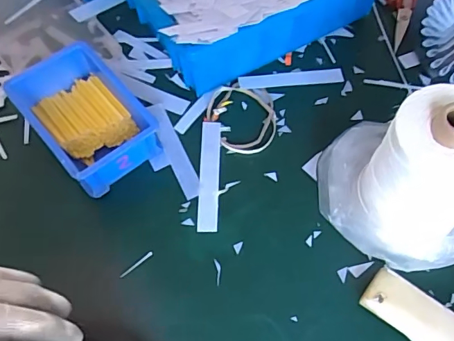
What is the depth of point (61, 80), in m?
0.45
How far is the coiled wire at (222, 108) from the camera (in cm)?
51.2
